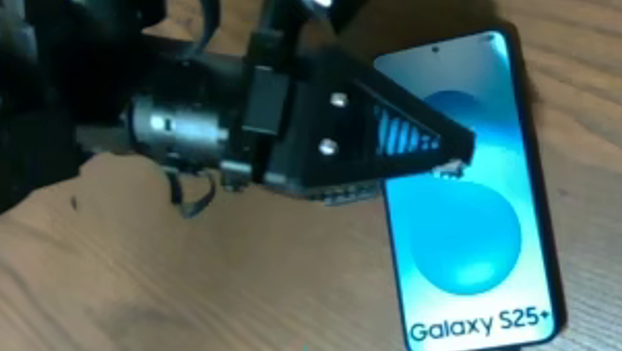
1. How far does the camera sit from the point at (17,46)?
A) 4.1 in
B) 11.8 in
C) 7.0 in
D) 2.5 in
B)
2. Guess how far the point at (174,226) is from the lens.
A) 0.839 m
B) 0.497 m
B)
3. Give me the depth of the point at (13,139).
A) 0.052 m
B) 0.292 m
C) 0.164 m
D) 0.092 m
B)
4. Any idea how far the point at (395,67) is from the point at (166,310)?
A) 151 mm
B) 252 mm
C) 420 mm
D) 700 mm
B)
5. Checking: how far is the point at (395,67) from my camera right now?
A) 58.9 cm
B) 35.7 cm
B)
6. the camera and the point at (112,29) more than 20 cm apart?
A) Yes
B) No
A)
